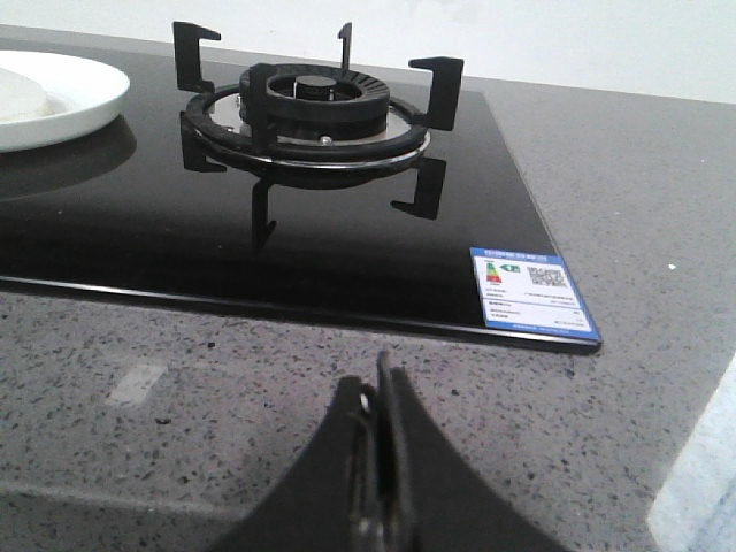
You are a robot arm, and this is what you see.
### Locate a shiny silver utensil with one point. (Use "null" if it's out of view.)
null

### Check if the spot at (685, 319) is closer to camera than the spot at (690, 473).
No.

